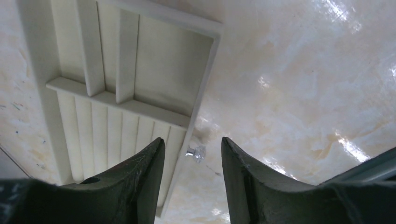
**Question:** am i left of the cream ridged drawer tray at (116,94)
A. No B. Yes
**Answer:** A. No

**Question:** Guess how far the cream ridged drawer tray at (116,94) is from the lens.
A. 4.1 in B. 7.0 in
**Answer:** B. 7.0 in

